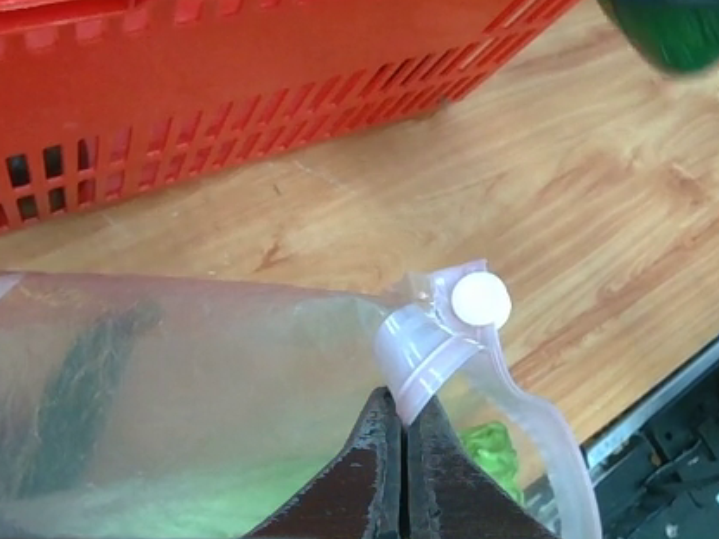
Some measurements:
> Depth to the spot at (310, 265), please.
Looks like 46.2 cm.
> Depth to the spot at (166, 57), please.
Looks like 28.5 cm.
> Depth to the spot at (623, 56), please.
Looks like 62.6 cm.
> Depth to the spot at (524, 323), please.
Looks like 49.9 cm.
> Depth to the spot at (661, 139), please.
Looks like 60.8 cm.
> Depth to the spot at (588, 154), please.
Looks like 57.3 cm.
